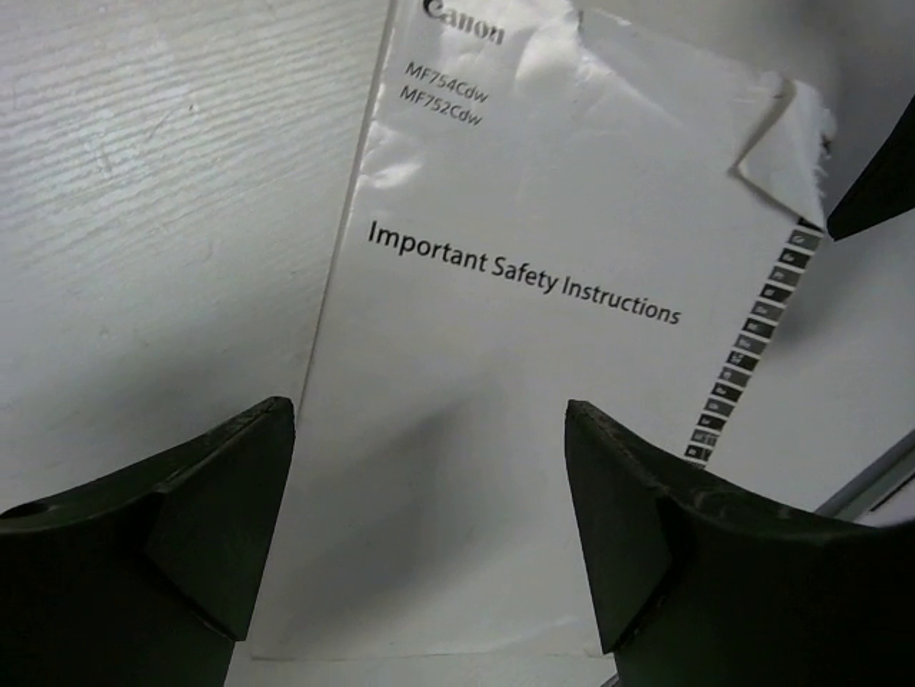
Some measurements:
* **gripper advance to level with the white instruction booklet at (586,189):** 10.4cm
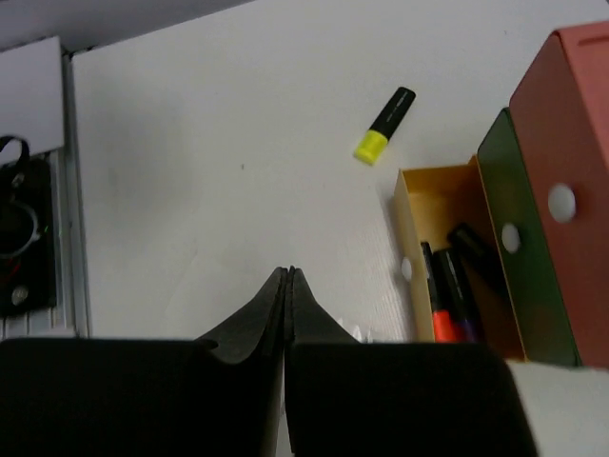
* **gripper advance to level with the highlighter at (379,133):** 27.5cm
